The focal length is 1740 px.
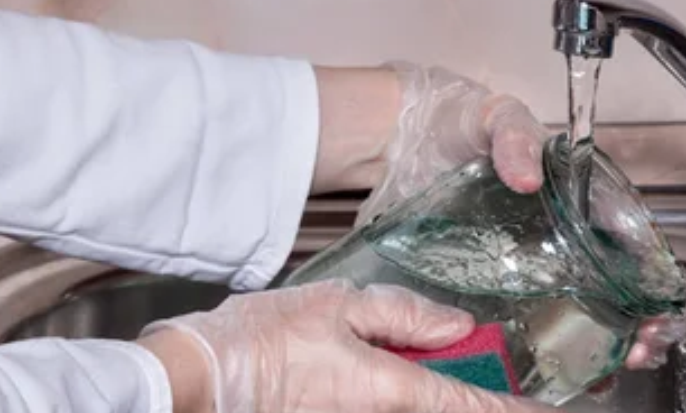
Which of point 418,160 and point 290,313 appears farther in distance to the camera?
point 418,160

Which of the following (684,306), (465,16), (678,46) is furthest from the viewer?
(465,16)

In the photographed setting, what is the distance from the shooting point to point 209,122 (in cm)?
98

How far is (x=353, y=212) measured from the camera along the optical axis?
116cm

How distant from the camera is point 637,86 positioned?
3.88 feet

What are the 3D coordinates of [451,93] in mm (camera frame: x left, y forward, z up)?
(-63, 1009, 66)

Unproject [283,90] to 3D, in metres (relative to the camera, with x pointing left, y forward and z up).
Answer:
(0.03, 1.00, 0.07)

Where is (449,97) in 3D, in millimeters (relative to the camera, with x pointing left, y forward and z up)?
(-62, 1008, 63)

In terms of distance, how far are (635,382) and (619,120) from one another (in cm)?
21

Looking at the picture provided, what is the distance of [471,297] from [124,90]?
25 centimetres

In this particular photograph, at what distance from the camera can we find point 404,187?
1006 millimetres

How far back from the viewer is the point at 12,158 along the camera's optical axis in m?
0.91

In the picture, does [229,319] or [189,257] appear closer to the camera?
[229,319]

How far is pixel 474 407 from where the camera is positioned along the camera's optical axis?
789 millimetres

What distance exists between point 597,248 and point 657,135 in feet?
1.34

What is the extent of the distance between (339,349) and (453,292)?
0.20 ft

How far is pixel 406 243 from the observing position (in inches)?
33.6

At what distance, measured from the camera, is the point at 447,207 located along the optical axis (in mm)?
855

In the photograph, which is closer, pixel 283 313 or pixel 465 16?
pixel 283 313

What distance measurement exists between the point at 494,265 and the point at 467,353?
0.04 m

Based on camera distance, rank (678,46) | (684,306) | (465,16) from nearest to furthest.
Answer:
(684,306) → (678,46) → (465,16)

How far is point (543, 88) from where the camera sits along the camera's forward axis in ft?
3.88

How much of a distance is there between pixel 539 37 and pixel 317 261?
0.34 m
